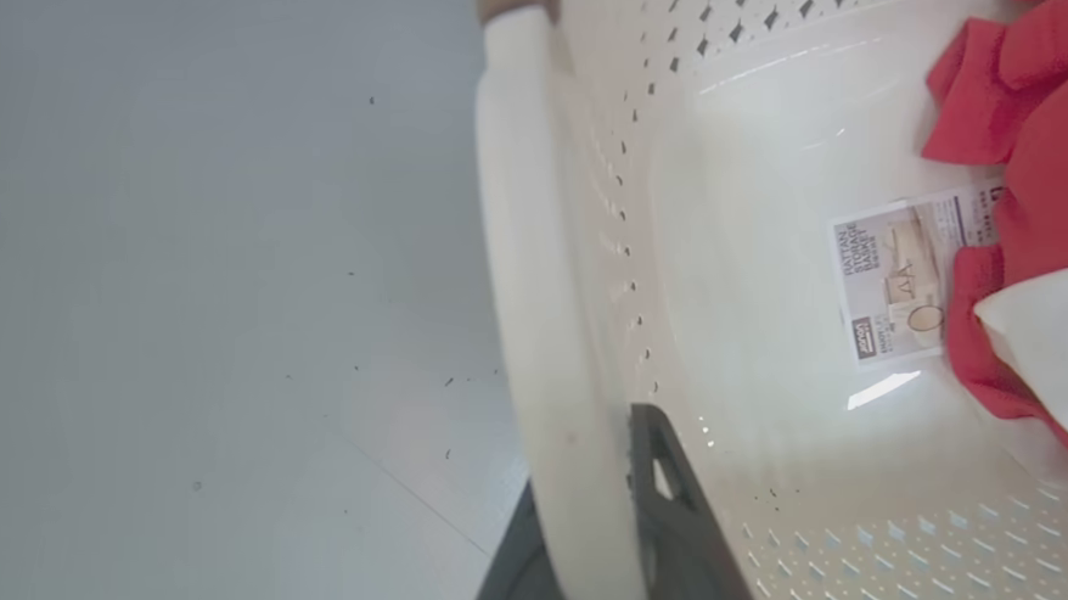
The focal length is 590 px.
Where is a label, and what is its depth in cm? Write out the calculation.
Pixel: (897, 244)
Endpoints: (911, 199), (941, 342)
Apparent span = √((941 − 911)² + (342 − 199)²) = 146 px
True span ≈ 5.5 cm
Depth = focal length × true span ÷ apparent span = 590 × 5.5 ÷ 146 = 22.2 cm
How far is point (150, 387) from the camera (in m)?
0.25
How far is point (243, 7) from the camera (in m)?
0.24
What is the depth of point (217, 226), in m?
0.25
